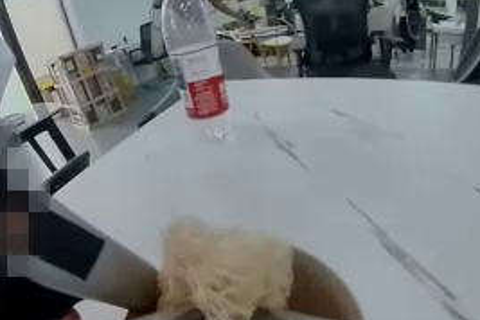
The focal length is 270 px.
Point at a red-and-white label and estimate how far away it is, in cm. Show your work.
Pixel: (202, 78)
Edge pixels: (195, 53), (210, 117)
Size in pixels = sqrt((210 - 195)^2 + (117 - 53)^2) = 66 px
Real size: about 8.4 cm
Depth = focal length * real size / size in pixels = 270 * 8.4 / 66 = 34.4 cm
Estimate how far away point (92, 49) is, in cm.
271.6
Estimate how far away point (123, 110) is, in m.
3.273
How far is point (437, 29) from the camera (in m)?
2.330
